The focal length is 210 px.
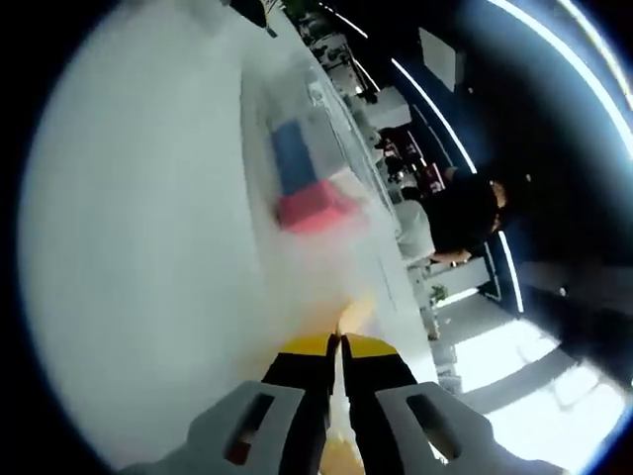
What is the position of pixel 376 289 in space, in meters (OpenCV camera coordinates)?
(0.071, 0.088, 0.360)

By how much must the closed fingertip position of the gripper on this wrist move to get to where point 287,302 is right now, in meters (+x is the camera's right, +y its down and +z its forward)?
(-0.046, -0.012, 0.012)

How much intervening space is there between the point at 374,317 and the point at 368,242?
0.18 meters

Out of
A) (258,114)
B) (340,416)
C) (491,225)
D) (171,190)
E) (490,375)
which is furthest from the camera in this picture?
(490,375)

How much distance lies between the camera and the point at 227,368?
76 millimetres

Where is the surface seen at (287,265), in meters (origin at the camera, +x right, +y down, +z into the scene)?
(-0.038, 0.020, 0.156)

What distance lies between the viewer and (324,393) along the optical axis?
0.06m

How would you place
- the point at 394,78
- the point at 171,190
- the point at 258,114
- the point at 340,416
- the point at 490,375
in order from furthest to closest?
the point at 394,78 > the point at 490,375 > the point at 258,114 > the point at 340,416 > the point at 171,190

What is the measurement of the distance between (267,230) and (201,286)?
0.07m

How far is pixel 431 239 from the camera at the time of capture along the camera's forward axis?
1.29 metres

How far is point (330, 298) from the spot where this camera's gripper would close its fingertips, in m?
0.07

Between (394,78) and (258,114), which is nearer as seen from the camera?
(258,114)

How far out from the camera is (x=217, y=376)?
0.07m

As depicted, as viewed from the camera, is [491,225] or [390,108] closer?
[491,225]

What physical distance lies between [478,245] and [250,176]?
155.8 centimetres

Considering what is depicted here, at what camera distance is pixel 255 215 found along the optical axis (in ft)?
0.47

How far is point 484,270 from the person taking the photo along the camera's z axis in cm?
405.4

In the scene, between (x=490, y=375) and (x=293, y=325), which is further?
(x=490, y=375)

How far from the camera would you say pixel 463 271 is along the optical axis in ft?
13.88

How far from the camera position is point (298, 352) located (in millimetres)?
87

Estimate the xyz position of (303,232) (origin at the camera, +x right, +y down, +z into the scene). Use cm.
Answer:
(-2.9, -0.7, 18.1)

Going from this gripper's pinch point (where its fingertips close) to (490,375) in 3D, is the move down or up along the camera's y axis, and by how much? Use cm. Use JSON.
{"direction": "down", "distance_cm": 186.7}

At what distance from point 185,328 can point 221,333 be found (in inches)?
0.78

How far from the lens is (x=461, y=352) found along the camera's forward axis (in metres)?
2.94

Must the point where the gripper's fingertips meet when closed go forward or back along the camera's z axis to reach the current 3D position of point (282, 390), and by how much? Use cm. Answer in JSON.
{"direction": "back", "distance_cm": 7.2}

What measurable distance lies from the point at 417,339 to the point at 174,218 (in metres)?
0.73

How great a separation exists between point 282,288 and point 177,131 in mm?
130
